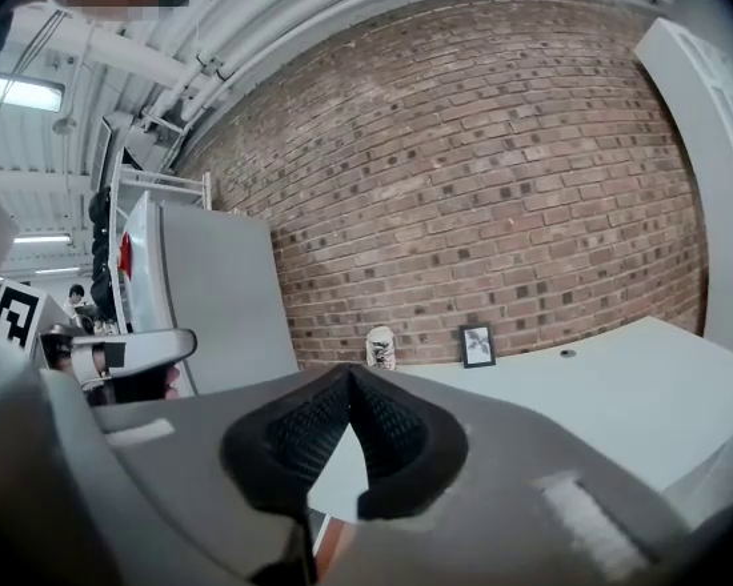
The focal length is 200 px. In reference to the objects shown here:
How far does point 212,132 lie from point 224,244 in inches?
48.66

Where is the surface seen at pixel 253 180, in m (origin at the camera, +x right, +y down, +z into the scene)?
(-0.609, -0.603, 0.892)

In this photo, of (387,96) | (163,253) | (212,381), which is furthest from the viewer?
(387,96)

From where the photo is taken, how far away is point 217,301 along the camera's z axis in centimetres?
57.4

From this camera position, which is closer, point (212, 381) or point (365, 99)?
point (212, 381)

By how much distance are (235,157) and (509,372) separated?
168.6 centimetres

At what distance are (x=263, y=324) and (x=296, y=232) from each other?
0.43 m

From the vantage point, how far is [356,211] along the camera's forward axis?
0.75 metres

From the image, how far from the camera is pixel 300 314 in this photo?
937 mm

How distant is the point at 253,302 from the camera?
0.72 meters

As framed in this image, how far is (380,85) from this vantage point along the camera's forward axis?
1.945 feet

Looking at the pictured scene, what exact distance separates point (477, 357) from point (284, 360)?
2.509 ft

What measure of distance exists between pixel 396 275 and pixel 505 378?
50.1 cm

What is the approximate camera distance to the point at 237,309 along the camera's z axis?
2.123 feet

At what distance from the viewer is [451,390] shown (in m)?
0.08

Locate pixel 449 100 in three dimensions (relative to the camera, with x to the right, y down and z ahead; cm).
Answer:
(33.3, -70.5, 53.4)

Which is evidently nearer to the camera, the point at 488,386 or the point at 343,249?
the point at 488,386

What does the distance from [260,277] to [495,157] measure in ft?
3.27

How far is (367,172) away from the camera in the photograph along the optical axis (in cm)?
70.0

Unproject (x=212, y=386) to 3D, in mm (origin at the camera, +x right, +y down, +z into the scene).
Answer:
(-473, 311, 514)

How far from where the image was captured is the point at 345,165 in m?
0.72

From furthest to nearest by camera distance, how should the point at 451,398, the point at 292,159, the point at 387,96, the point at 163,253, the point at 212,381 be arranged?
the point at 292,159 > the point at 387,96 > the point at 212,381 > the point at 163,253 > the point at 451,398

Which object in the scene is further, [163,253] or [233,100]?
[233,100]
